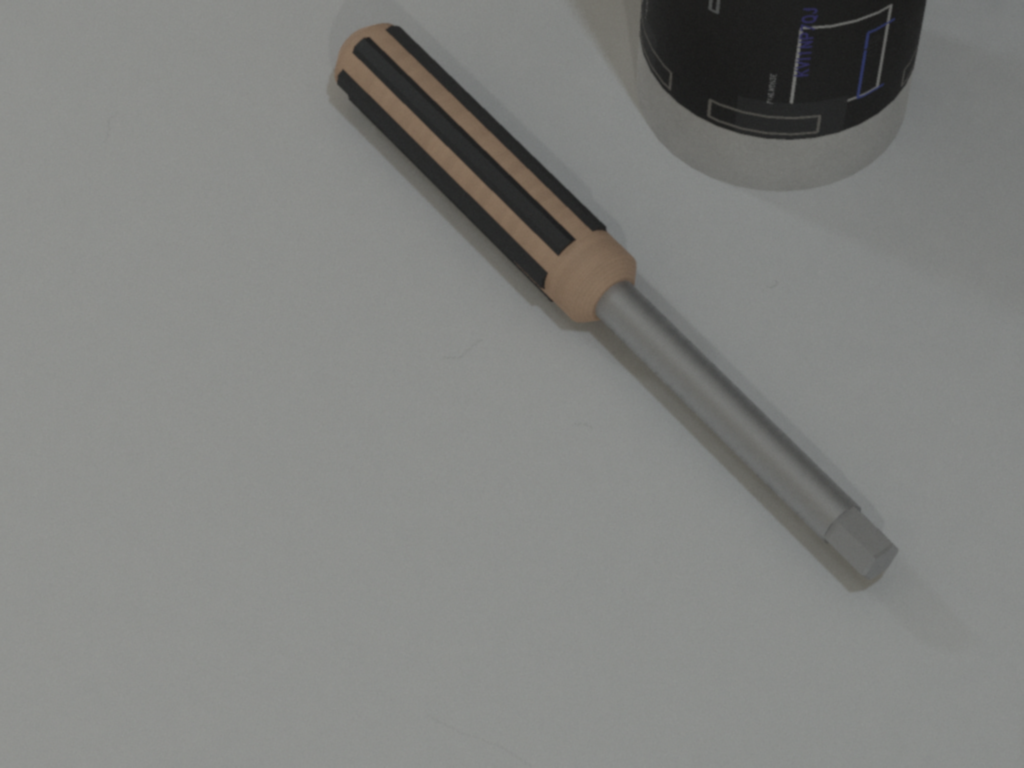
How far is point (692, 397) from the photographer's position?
20.63 inches

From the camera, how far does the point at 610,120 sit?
1.888 ft

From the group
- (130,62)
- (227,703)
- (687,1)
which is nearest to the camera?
(227,703)

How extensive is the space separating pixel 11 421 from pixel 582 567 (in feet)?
0.346

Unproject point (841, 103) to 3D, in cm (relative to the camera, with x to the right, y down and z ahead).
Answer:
(6.0, -5.1, 54.8)

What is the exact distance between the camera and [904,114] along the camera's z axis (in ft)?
1.885

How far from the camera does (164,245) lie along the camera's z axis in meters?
0.556

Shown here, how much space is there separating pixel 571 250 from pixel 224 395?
0.221 ft

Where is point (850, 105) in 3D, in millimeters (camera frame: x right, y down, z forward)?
(62, -51, 549)

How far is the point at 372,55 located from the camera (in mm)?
562

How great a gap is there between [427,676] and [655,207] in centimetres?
11.0

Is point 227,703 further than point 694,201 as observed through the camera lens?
No

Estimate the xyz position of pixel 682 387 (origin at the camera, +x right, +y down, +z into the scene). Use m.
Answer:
(0.030, 0.001, 0.525)

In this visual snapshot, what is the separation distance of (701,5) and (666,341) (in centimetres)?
6.1

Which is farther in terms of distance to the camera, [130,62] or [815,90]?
[130,62]

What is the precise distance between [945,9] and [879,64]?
5.5cm

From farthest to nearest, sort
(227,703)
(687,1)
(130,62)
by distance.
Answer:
(130,62) → (687,1) → (227,703)

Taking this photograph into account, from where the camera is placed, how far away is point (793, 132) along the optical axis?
0.552 meters

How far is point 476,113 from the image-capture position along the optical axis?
0.555 meters

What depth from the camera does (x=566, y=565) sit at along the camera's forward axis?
51.5cm

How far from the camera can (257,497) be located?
0.523 m

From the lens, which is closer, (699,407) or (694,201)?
(699,407)
